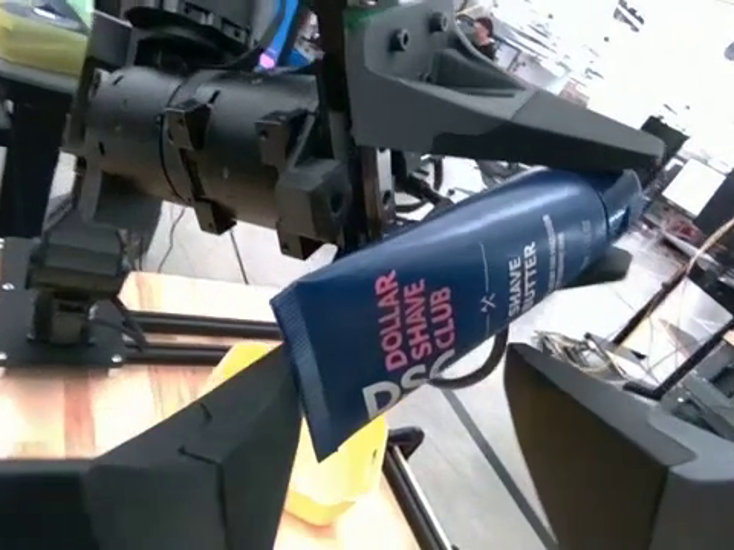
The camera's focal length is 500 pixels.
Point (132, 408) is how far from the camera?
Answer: Estimated at 536 millimetres.
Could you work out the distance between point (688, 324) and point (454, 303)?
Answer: About 4290 millimetres.
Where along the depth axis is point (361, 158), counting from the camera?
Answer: Somewhere near 157 millimetres.
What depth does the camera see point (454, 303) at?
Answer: That's 103 millimetres.
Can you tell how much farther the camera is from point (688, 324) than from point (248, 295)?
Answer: I'd say 2872 millimetres.
